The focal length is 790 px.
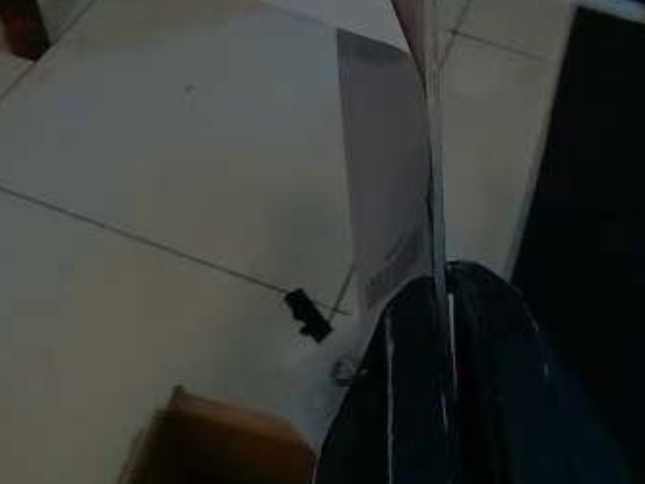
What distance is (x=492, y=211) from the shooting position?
0.994 m

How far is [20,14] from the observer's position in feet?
3.417

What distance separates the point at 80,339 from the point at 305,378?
25.1 centimetres

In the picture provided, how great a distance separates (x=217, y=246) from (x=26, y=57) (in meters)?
0.414

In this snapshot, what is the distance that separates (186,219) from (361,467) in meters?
0.923

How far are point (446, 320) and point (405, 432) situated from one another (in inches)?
0.75

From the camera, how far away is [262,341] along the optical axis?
89.7cm

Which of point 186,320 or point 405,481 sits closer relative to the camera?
point 405,481

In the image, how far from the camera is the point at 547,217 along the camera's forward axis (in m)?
0.992

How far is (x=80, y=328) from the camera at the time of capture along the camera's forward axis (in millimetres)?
902

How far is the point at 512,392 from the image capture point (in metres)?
0.075

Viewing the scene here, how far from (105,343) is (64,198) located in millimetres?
206

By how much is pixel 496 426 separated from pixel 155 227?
924 mm

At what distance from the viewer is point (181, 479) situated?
2.537 feet

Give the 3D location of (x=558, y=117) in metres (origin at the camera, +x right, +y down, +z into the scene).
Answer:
(0.335, -0.176, 1.086)

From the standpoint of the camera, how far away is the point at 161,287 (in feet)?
3.048

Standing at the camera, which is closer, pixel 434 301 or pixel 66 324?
pixel 434 301

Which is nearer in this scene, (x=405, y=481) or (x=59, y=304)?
(x=405, y=481)

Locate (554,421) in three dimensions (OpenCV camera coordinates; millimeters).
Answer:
(22, 17, 73)

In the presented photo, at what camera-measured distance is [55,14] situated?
1156 millimetres

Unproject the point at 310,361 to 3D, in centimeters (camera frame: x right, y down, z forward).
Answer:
(-1.2, 13.2, 88.5)
